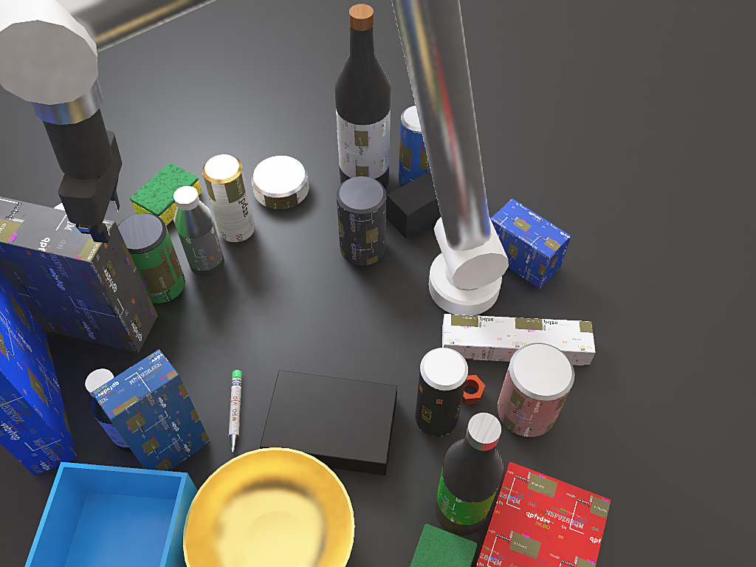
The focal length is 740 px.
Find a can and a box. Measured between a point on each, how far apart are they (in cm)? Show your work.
Can: at (362, 220), depth: about 97.2 cm
Box: at (530, 242), depth: about 99.2 cm
Gap across the image: about 22.7 cm
Depth gap = 99.2 - 97.2 = 2.0 cm
Distance = sqrt(gap across the image^2 + depth gap^2) = sqrt(22.7^2 + 2.0^2) = 22.8 cm
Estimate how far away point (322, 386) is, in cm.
90.9
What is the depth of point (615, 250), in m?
1.076
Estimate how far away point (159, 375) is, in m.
0.762
